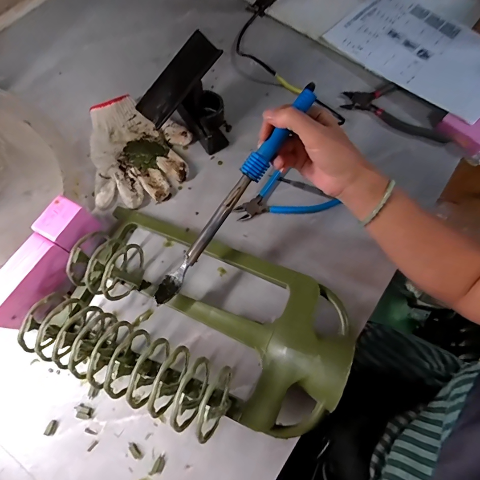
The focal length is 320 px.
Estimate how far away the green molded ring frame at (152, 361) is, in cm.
36.7
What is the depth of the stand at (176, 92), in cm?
46.5
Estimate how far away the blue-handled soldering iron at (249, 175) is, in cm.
36.3
